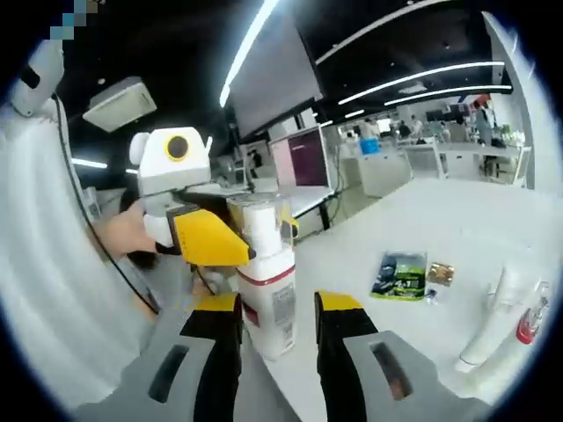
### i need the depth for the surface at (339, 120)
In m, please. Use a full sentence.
The surface at (339, 120) sits 4.801 m from the camera.

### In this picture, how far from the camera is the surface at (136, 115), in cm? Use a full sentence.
In this image, the depth of the surface at (136, 115) is roughly 188.3 cm.

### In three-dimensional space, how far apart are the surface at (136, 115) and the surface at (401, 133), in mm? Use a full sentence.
Measured in 3D, the distance from the surface at (136, 115) to the surface at (401, 133) is 5968 mm.

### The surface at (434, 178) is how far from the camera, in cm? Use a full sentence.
The z-distance from the camera to the surface at (434, 178) is 79.6 cm.

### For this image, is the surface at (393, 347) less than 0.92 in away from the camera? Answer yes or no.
No.

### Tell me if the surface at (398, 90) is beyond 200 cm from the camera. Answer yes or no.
Yes.

